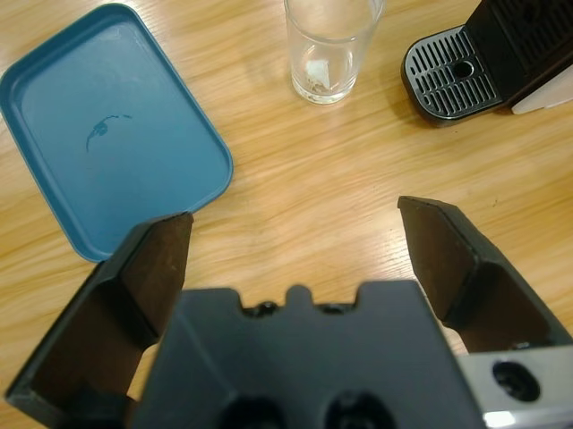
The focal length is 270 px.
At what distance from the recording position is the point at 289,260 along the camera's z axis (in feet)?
0.83

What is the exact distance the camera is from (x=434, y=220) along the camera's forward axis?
0.09 metres

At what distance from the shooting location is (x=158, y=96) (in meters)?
0.27

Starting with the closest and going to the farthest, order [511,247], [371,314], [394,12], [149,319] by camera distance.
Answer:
[371,314] → [149,319] → [511,247] → [394,12]

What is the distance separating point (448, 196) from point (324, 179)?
0.398 feet

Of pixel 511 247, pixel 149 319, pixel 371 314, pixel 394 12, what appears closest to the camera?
pixel 371 314

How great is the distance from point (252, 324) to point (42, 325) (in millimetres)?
314

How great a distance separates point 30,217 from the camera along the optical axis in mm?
257

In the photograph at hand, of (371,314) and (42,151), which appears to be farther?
(42,151)

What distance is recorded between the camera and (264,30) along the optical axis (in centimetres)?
27.3

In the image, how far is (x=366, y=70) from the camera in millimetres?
269

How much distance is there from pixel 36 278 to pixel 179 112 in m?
0.21

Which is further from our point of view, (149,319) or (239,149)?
(239,149)

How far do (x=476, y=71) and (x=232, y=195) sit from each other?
255mm

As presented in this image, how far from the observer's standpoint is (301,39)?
19.2 centimetres

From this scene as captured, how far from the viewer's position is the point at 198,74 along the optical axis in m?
0.27

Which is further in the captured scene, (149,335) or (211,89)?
(211,89)

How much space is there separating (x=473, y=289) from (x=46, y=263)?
340mm

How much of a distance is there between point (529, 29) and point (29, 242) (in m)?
0.47

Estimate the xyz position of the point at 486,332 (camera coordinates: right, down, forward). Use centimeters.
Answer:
(5.5, 2.9, 7.5)

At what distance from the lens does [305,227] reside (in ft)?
0.84

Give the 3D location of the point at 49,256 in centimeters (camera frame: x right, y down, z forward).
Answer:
(-23.5, 2.4, 25.4)

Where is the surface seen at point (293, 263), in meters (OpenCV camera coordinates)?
(0.001, 0.030, 0.253)
